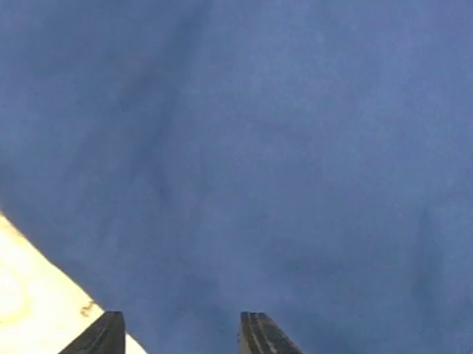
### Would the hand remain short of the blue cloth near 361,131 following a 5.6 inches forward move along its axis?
nope

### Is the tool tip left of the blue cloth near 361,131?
yep

